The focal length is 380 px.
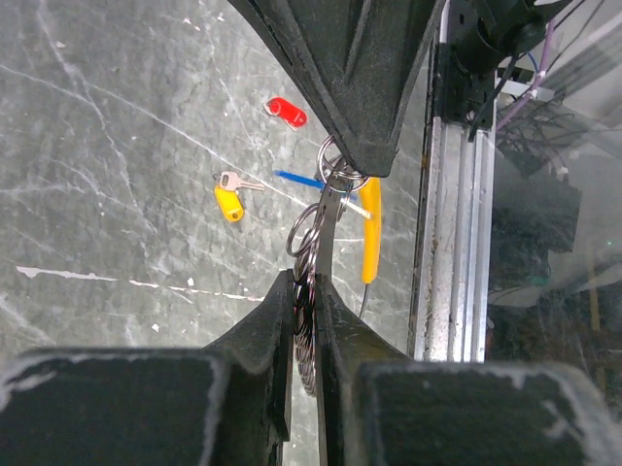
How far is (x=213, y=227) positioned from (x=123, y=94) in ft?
0.622

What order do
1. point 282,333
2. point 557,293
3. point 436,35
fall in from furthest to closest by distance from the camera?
1. point 436,35
2. point 557,293
3. point 282,333

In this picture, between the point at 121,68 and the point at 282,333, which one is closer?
the point at 282,333

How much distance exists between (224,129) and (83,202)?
0.177m

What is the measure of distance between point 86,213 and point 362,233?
0.311m

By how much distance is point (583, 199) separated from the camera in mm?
529

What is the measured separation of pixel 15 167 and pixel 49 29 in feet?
0.558

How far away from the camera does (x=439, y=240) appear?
47.4cm

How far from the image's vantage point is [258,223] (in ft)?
1.445

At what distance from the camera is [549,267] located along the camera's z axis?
0.496 meters

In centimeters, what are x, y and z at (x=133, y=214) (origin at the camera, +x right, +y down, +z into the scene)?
(-19.6, -2.4, 42.0)

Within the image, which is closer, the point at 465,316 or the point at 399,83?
the point at 399,83

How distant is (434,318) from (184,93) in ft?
1.323

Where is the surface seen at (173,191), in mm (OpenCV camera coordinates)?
(-155, -50, 431)

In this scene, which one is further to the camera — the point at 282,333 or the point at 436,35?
the point at 436,35

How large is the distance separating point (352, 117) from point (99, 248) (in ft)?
1.232

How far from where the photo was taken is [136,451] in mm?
32

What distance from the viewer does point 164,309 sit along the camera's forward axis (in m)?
0.409

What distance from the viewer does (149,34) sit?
18.02 inches

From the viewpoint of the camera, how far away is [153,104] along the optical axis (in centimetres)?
44.4

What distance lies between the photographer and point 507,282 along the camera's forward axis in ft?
1.578

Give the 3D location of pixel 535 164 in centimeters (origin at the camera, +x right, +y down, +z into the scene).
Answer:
(31.3, -9.8, 52.3)

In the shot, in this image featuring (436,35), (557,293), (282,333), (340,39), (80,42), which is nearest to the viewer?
(282,333)
